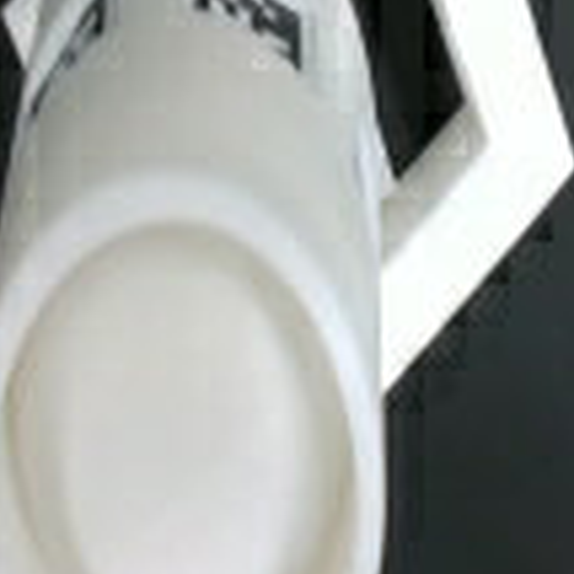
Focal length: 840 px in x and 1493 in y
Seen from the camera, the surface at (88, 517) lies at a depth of 12.8 cm.
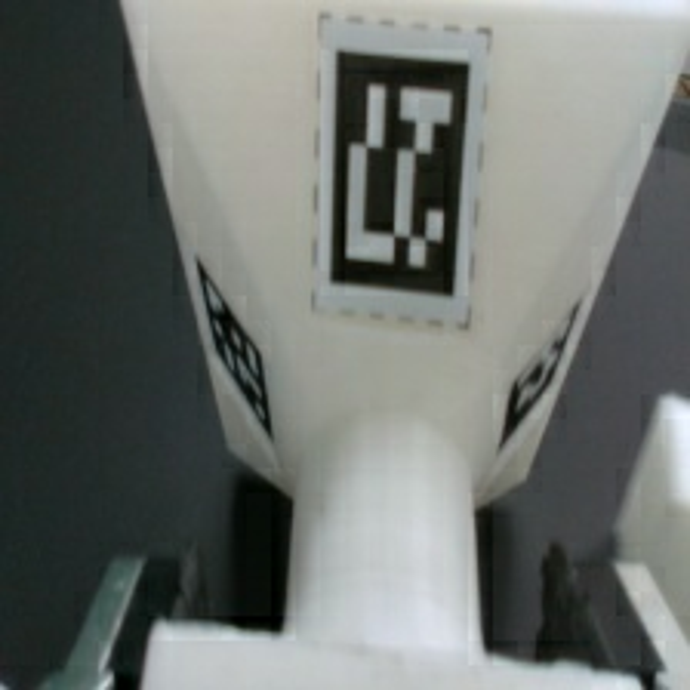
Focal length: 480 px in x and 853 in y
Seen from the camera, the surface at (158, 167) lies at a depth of 23.2 cm.
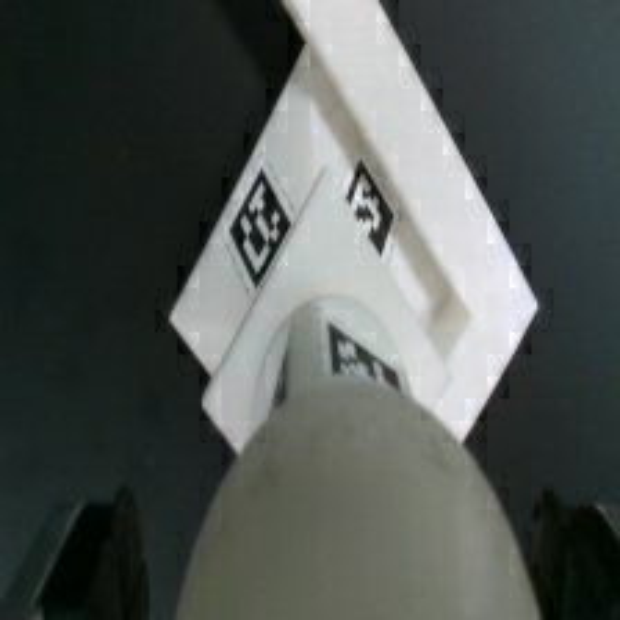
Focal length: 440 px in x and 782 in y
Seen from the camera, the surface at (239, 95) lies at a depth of 18.2 cm.
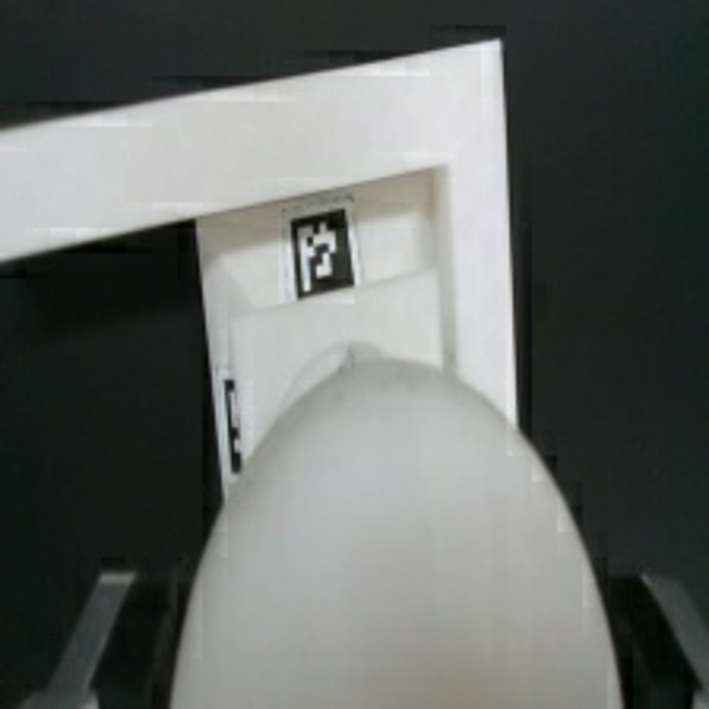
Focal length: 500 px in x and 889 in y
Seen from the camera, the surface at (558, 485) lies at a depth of 21.4 cm.
